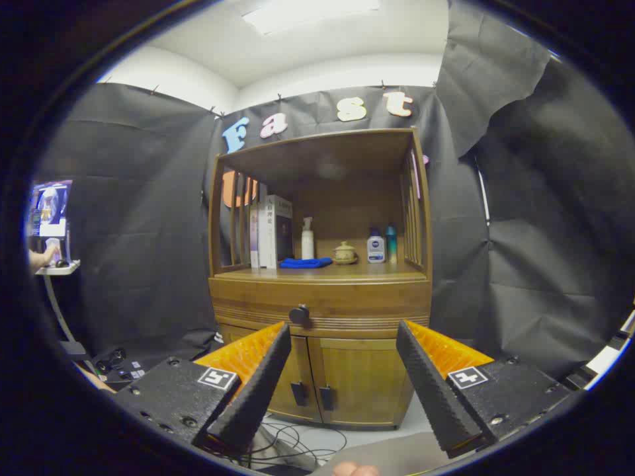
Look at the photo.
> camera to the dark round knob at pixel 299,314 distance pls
40.5 cm
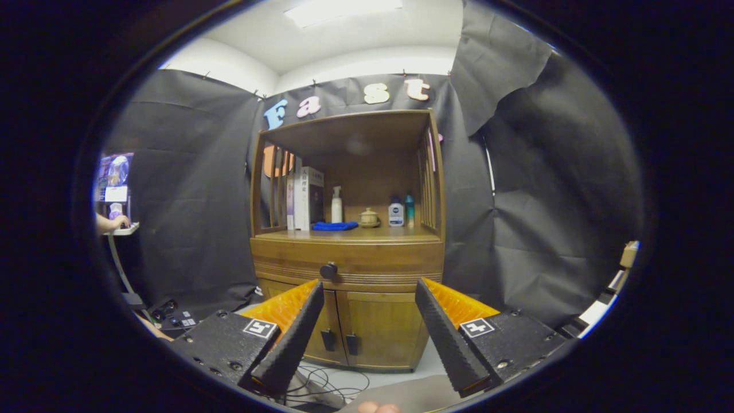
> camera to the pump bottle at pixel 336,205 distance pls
75.5 cm
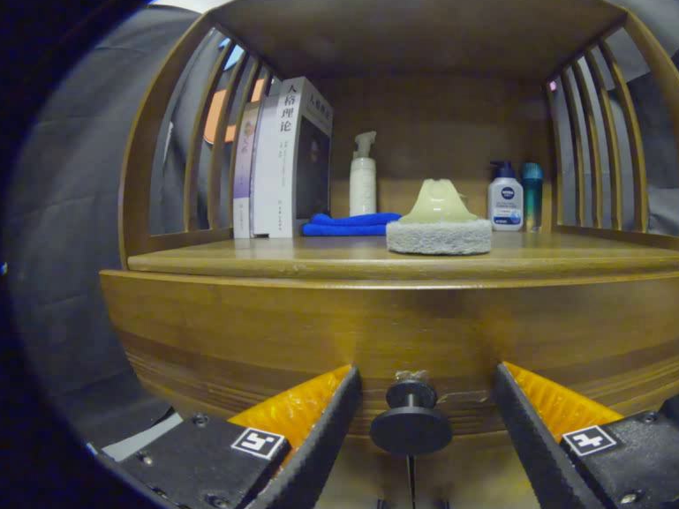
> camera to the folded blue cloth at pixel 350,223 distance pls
36.4 cm
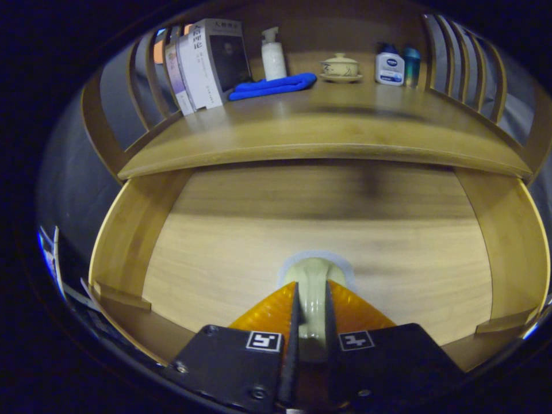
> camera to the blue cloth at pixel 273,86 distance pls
23.9 cm
